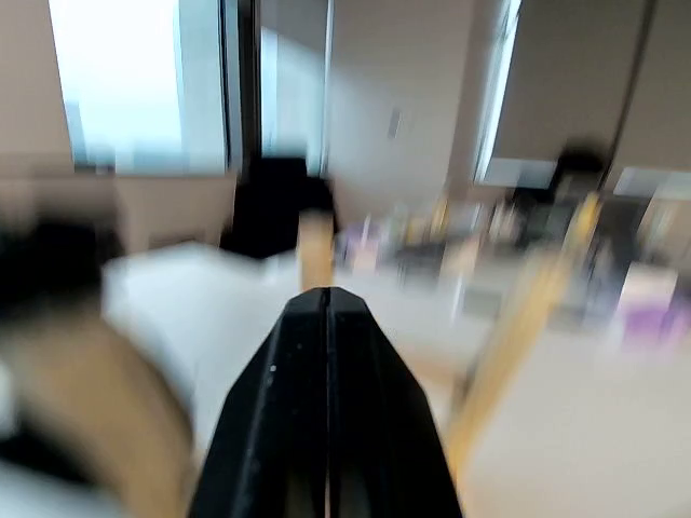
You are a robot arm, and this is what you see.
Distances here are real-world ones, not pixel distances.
* **distance from point (629,295) to point (676,444):** 301 mm
* **point (621,297) camera range:** 611 mm
* **camera depth of point (676,444):** 396 mm
* **camera-to-point (629,295) distance:** 607 mm
